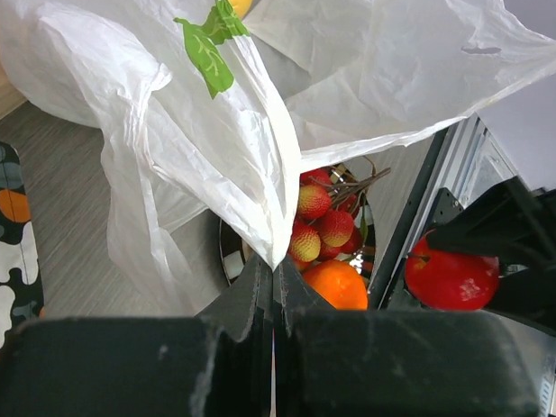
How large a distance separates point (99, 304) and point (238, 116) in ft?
0.847

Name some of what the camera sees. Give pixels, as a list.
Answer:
- lemon (240,4)

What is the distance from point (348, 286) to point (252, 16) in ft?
1.106

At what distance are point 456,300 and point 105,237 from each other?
311 millimetres

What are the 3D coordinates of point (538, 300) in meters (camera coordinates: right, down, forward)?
(0.209, 0.074, 0.279)

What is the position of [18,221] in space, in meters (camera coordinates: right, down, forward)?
(-0.194, 0.009, 0.261)

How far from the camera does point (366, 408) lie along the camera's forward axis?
0.029 metres

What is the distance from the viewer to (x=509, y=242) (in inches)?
9.57

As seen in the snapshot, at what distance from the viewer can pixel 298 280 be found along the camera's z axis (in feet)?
0.351

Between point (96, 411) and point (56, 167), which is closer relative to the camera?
point (96, 411)

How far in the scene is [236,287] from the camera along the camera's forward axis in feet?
0.336

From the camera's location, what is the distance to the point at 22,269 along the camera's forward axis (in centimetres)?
26.3

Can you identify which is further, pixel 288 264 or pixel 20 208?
pixel 20 208

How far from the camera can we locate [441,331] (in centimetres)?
3.3

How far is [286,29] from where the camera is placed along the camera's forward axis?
42.3 cm

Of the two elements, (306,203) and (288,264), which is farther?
(306,203)

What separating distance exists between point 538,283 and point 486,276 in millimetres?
42

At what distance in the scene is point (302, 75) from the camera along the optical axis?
1.418 feet
